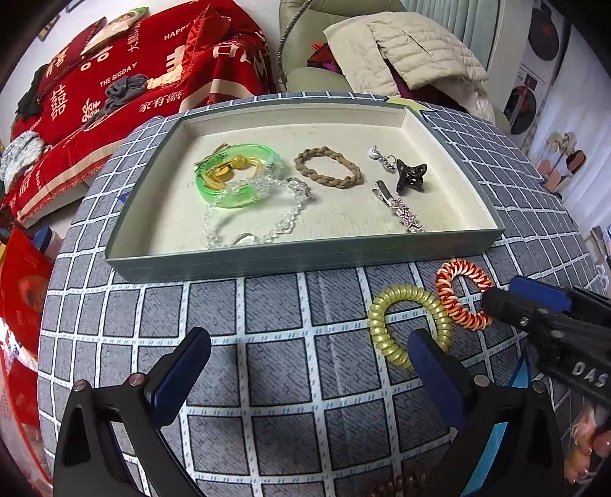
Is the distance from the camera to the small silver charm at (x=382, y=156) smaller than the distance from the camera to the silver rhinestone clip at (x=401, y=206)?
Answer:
no
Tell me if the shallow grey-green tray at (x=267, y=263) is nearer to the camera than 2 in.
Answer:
no
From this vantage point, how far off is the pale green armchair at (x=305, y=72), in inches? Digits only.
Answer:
22.6
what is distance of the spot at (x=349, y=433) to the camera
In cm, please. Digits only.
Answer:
10.2
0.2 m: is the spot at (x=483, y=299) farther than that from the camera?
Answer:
no
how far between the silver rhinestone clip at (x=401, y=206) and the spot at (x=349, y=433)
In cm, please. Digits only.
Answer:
16.6
